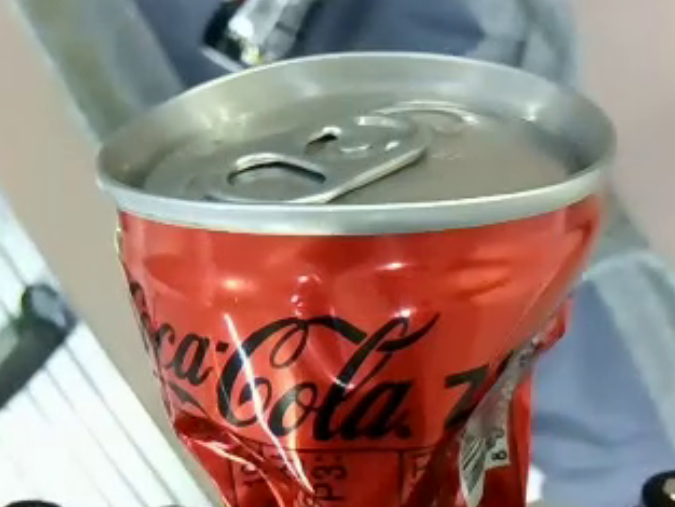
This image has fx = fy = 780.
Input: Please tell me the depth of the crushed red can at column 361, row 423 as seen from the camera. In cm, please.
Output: 9.3 cm
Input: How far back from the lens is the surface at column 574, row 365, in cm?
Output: 45.5 cm
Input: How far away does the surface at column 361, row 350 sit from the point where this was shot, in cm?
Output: 9.1 cm
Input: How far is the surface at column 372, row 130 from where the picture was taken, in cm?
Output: 12.3 cm
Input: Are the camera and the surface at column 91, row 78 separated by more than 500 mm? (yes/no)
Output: no
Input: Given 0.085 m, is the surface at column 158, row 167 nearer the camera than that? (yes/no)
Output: no
